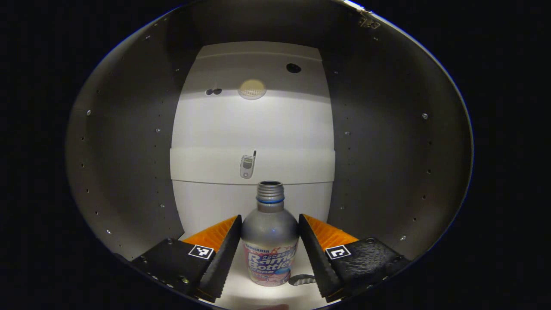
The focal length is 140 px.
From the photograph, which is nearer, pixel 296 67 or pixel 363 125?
pixel 363 125

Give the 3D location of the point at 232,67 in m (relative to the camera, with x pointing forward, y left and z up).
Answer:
(0.244, 0.096, 0.231)

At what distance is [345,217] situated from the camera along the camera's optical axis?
0.671ft

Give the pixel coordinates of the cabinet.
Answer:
(129, 142)

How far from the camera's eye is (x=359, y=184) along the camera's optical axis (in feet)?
0.607

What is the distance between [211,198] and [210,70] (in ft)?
1.037

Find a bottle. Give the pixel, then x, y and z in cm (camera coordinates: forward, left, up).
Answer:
(270,241), at (9.8, 0.4, -8.4)

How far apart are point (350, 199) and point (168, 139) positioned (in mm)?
362

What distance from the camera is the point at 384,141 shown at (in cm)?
13.6

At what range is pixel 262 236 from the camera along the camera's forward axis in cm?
10.1

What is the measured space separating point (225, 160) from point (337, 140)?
8.55 inches

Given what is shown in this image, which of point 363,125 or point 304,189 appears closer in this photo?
point 363,125

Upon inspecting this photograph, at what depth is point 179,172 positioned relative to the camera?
218 mm

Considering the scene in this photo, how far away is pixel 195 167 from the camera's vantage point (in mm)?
223

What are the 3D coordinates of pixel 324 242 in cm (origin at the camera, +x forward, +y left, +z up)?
(8.2, -3.9, -7.6)

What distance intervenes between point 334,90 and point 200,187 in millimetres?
354

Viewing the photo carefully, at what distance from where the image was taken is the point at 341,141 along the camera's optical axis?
240 mm

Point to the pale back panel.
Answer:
(254, 125)

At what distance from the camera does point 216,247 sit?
7.5cm

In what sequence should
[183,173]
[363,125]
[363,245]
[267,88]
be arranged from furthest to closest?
[267,88] > [183,173] > [363,125] > [363,245]
